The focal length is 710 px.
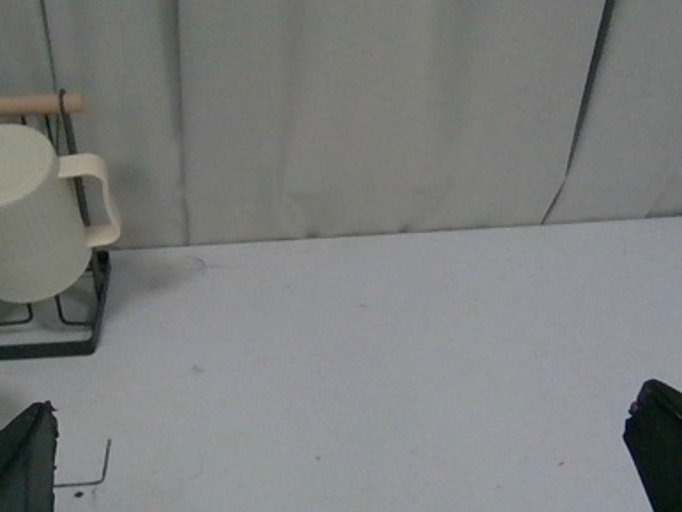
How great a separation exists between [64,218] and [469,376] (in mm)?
298

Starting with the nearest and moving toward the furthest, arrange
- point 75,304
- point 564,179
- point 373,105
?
1. point 75,304
2. point 373,105
3. point 564,179

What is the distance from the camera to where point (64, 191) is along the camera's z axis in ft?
1.42

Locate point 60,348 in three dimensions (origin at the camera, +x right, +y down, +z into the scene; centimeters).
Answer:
(-20.6, 6.9, 50.0)

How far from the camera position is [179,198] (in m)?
0.61

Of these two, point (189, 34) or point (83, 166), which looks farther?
point (189, 34)

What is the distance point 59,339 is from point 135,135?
6.86 inches

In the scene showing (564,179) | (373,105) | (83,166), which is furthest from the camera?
(564,179)

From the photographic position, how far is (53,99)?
1.521ft

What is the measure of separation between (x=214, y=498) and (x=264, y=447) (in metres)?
0.05

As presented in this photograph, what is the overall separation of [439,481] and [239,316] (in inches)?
8.18

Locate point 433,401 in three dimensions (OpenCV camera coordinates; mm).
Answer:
(61, 98, 485)

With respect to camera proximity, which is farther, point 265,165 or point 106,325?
point 265,165

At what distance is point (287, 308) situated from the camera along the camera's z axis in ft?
1.87

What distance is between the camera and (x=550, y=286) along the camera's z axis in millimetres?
614

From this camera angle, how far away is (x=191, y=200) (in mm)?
613

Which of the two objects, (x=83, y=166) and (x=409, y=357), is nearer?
(x=83, y=166)

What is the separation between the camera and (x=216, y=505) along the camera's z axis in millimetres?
399

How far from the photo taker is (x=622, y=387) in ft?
1.67

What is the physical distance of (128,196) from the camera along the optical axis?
0.60 metres

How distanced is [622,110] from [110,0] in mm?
426

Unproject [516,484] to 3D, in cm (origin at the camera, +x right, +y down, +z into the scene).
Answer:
(10.2, 13.4, 42.8)

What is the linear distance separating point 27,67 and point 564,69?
420mm
